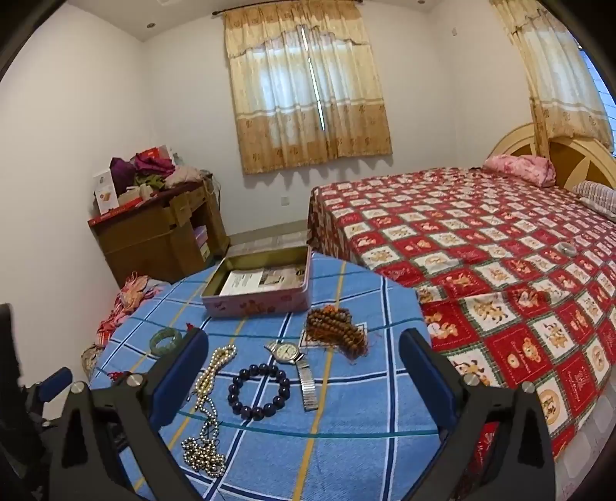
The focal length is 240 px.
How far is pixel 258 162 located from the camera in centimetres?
207.5

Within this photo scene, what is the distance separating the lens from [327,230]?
43.68 inches

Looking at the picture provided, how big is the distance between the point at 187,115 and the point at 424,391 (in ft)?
8.426

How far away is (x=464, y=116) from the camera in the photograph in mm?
1749

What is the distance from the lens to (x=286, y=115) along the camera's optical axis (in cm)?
189.2

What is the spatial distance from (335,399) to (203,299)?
11.29 inches

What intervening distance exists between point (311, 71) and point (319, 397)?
246.1 cm

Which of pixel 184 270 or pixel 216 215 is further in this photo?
pixel 216 215

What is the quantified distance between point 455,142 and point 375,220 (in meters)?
2.466

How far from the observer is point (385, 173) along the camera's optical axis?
7.413 feet

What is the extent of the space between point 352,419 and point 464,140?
2.909 metres

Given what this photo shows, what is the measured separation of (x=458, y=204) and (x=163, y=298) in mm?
1046

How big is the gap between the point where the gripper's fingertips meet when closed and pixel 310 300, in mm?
275

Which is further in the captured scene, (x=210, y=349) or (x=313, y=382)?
(x=210, y=349)

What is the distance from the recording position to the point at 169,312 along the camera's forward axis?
0.440 m

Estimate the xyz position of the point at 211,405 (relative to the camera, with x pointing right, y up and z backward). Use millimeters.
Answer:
(-112, -178, -242)

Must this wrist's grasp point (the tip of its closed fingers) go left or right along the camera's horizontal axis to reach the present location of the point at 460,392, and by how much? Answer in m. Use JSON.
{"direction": "right", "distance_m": 0.054}

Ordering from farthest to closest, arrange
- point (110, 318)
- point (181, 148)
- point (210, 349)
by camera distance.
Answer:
point (181, 148) > point (110, 318) > point (210, 349)

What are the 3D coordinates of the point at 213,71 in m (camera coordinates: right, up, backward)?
(-0.861, 1.876, -1.627)

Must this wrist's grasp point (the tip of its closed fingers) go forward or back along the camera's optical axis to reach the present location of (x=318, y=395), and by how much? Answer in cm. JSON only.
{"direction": "forward", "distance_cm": 11.2}

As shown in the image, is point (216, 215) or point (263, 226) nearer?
point (216, 215)

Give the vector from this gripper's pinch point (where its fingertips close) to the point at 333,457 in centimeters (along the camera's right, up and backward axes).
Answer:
(3.0, -14.4, -3.4)

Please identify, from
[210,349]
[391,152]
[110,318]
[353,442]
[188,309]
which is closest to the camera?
[353,442]

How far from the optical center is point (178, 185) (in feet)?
4.784

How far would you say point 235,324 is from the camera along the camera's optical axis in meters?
0.391

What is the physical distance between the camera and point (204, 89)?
170.4cm

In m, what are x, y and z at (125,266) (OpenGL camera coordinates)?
(-1.125, -0.023, -1.214)
